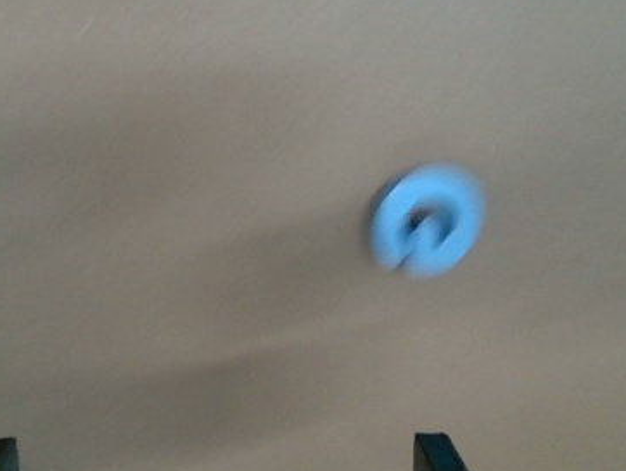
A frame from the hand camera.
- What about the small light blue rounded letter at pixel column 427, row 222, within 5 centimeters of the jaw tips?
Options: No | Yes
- No
